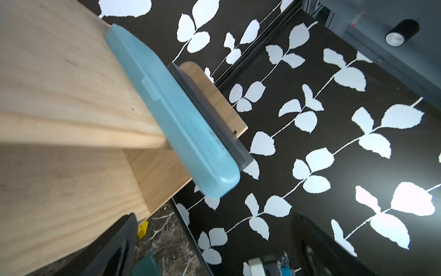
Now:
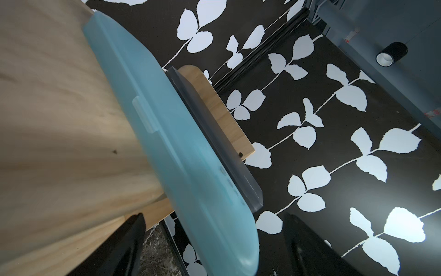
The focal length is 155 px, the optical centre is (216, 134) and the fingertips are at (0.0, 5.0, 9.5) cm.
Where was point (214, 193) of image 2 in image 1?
[203, 142]
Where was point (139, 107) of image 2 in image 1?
[146, 85]
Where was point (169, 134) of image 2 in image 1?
[169, 103]
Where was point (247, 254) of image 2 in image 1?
[226, 177]
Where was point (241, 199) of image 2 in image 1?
[227, 153]
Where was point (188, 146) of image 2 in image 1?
[183, 112]
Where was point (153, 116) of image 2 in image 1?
[156, 90]
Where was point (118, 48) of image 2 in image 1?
[131, 48]
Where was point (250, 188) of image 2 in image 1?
[238, 151]
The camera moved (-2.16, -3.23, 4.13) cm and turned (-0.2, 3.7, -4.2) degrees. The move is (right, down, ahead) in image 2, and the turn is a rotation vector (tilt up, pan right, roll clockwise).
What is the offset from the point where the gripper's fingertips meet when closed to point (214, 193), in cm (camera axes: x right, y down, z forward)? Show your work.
Same point in image 1: (203, 142)
Lens distortion: small
With the camera's turn undone = (203, 142) rotated by (0.2, -3.7, 4.2) degrees = (192, 140)
Shift in y = 140 - 193 = -53 px
Pixels from centre = 140 - 134 = 6 px
Depth = (focal length * move down - pixels from centre * move ahead) / shift = (155 * (-3.23) - 6 * 4.13) / (-53) = (-500.65 - 24.78) / (-53) = -525.43 / (-53) = 9.9 cm
Right of the camera ≈ -0.1 cm
Down from the camera ≈ 3.6 cm
Offset = (right, down, depth) - fingertips = (-0.1, 3.6, 9.9) - (0.0, 5.0, 9.5) = (-0.1, -1.4, 0.4) cm
Between the fingers? maybe
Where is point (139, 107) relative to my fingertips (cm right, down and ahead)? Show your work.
Same point in image 1: (146, 85)
Lens distortion: small, but non-square pixels can throw off triangulation
Estimated depth ≈ 10.3 cm
Right of the camera ≈ -5.1 cm
Down from the camera ≈ -1.6 cm
Offset = (right, down, depth) - fingertips = (-5.1, -1.6, 10.3) - (0.0, 5.0, 9.5) = (-5.1, -6.6, 0.8) cm
Between the fingers? no
